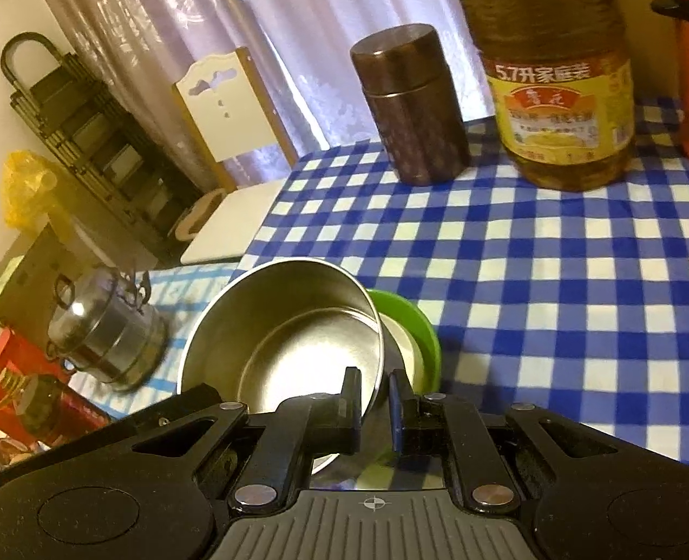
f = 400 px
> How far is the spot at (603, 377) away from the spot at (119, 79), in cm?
233.1 cm
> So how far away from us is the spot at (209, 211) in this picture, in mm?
2022 mm
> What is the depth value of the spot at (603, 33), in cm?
26.5 cm
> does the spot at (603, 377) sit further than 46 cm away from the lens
no
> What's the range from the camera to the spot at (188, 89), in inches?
52.7 in
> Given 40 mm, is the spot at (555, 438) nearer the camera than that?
no
